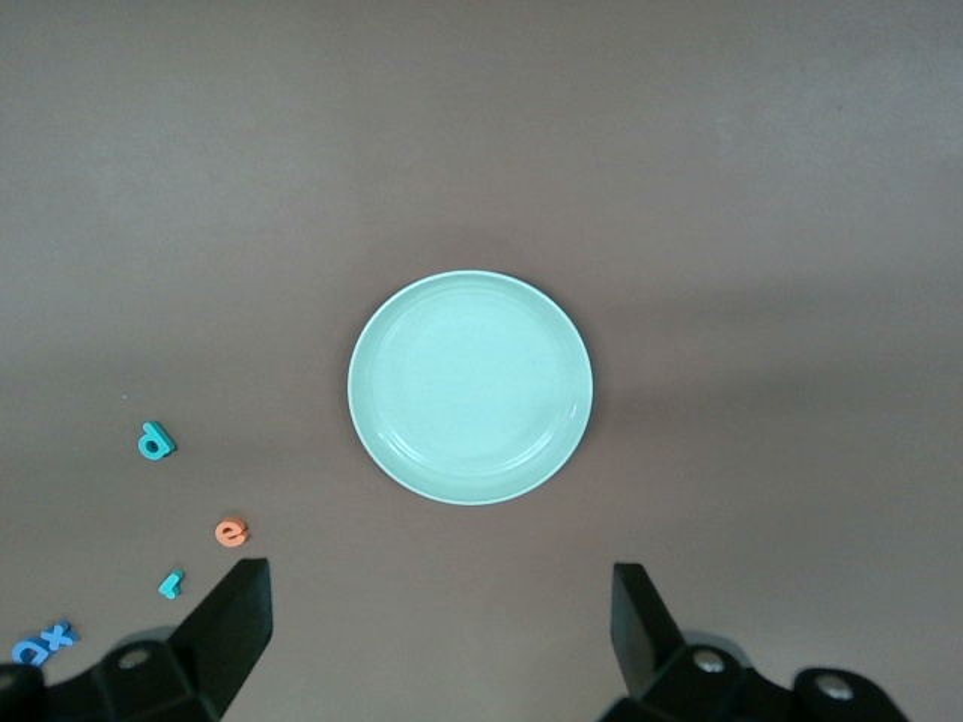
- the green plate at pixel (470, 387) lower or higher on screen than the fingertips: higher
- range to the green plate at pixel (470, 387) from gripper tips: 0.33 meters
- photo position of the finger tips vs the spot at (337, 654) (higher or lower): higher
